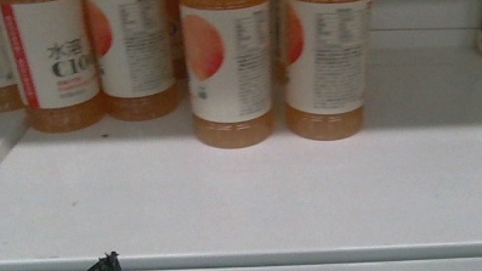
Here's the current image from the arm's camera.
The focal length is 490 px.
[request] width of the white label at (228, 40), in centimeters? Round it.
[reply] 6 centimeters.
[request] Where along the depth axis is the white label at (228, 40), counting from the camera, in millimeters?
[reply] 327 millimeters.
